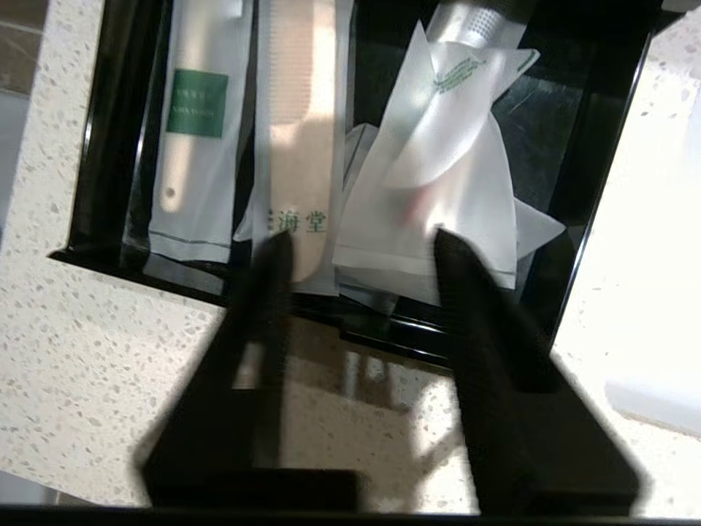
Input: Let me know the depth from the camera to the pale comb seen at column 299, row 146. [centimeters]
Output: roughly 19.9 cm
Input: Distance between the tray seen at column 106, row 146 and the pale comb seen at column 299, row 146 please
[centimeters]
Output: roughly 9.1 cm
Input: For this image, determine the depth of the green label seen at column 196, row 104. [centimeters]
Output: roughly 21.1 cm
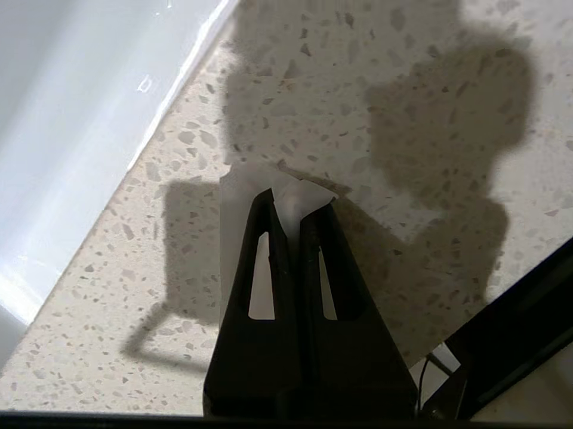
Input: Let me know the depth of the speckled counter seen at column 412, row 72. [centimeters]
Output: roughly 12.6 cm
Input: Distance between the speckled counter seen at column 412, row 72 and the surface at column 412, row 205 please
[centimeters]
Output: roughly 4.4 cm
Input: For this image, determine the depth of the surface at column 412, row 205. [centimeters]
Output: roughly 13.9 cm
